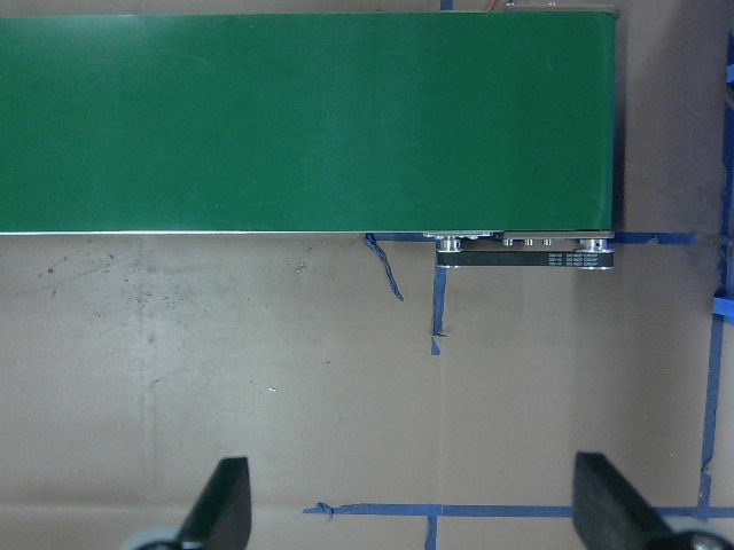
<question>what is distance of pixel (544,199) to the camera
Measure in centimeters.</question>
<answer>37.5 cm.</answer>
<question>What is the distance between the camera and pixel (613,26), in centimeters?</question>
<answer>36.7 cm.</answer>
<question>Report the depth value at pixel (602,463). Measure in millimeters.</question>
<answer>137 mm.</answer>
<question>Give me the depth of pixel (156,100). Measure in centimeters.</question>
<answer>37.2 cm.</answer>
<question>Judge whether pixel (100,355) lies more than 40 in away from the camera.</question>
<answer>No.</answer>
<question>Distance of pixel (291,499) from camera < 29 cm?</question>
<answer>No.</answer>
